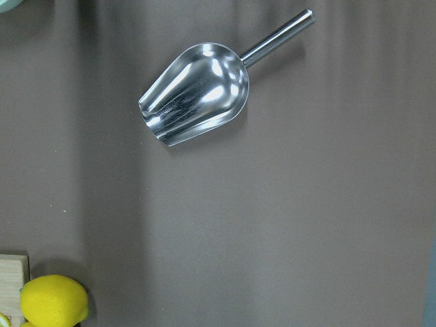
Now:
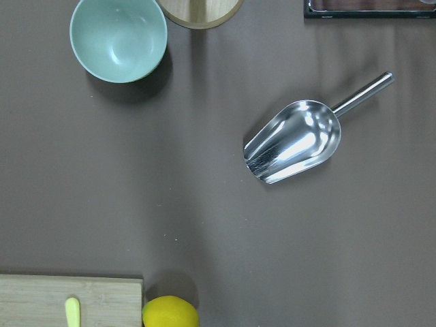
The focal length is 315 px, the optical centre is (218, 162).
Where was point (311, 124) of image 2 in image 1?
[220, 73]
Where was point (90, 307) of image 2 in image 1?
out of view
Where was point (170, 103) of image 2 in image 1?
[51, 44]
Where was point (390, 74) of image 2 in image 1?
[310, 12]
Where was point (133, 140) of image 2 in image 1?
[7, 89]
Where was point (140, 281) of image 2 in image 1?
[21, 258]
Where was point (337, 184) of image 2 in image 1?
[255, 149]
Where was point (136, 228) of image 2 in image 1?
[16, 196]
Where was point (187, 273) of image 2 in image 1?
[79, 249]
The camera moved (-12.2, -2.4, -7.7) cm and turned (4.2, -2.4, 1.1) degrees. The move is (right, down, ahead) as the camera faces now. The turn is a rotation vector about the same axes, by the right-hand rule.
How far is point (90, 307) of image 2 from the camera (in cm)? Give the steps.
In image 1: out of view, so can't triangulate
Estimated depth ≈ 50.2 cm
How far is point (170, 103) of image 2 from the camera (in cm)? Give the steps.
In image 1: (51, 44)
Lens distortion: small
Corrected for the turn = (51, 44) rotated by (-4.2, 2.4, -1.1) degrees = (69, 75)
Shift in x = 69 - 170 = -101 px
Pixels from centre = 69 - 218 = -149 px
Depth = (focal length × move right - pixels from centre × move ahead) / shift = (315 × (-12.2) - (-149) × (-7.7)) / (-101) = (-3843 - 1147.3) / (-101) = -4990.3 / (-101) = 49.4 cm
